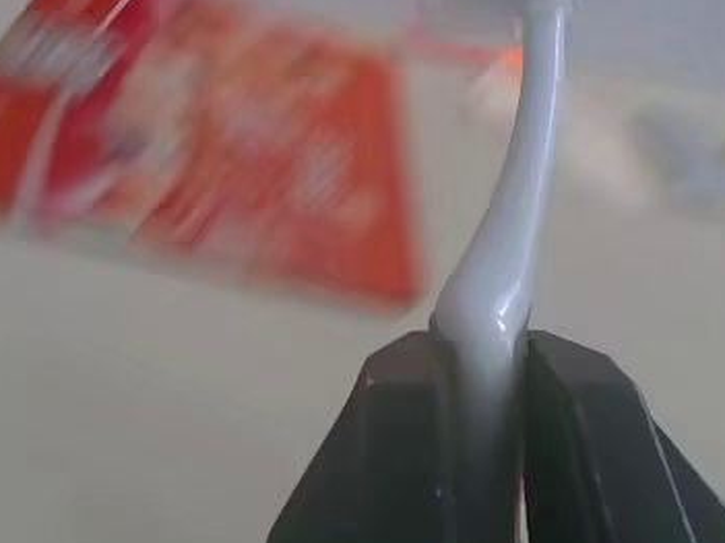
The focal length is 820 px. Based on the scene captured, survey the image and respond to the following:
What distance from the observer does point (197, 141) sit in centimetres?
37.9

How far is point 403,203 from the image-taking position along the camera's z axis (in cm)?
39.5

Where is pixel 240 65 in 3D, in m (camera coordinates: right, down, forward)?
(-0.065, -0.111, 0.449)

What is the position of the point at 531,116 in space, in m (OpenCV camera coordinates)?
(0.023, -0.021, 0.109)

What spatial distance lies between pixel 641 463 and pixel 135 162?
0.315 metres

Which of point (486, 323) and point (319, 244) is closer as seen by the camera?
point (486, 323)

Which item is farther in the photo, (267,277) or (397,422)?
(267,277)

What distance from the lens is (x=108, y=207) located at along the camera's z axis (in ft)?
1.062

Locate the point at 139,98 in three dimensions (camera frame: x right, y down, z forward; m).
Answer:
(-0.103, -0.080, 0.390)

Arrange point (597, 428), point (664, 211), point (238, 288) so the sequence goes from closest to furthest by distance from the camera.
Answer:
point (597, 428) < point (238, 288) < point (664, 211)

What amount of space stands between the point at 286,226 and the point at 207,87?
4.26 inches

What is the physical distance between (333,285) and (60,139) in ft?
0.422

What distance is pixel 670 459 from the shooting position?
0.069 m

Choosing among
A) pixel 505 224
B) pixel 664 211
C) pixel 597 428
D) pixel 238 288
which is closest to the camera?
pixel 597 428

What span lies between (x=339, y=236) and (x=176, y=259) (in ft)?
0.250

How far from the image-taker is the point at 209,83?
0.422 m

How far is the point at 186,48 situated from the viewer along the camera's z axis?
44.2 centimetres

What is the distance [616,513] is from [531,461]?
0.059ft

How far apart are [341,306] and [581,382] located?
0.250 m

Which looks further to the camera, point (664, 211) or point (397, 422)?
point (664, 211)

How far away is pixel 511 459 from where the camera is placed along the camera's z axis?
3.38 inches

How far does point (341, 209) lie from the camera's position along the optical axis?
1.227 ft

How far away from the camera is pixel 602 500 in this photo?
0.062 meters
